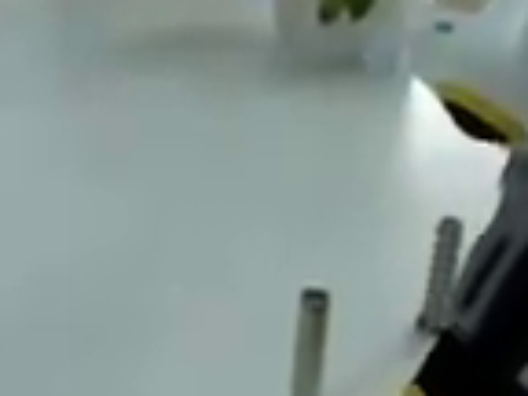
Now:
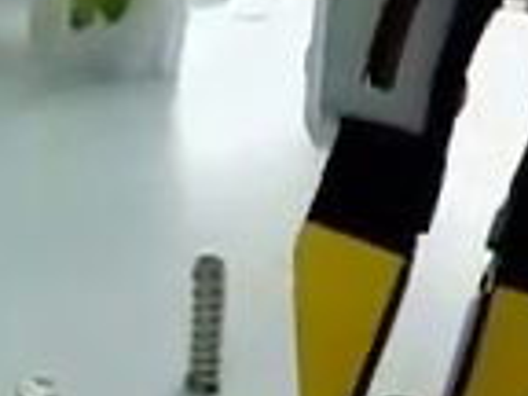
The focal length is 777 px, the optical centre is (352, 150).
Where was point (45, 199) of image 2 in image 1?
[298, 168]
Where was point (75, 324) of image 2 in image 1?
[325, 268]
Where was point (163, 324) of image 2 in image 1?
[400, 276]
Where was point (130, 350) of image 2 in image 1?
[371, 292]
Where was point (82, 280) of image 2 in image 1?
[331, 235]
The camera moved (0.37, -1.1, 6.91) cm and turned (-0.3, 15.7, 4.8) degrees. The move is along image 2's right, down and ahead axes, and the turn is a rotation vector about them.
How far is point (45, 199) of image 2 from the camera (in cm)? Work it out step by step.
Match in image 1: (298, 168)
Lens distortion: too large to triangulate
Depth by eye ≈ 46.4 cm
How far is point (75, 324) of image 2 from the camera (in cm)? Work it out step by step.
Match in image 1: (325, 268)
Lens distortion: too large to triangulate
Depth by eye ≈ 33.2 cm
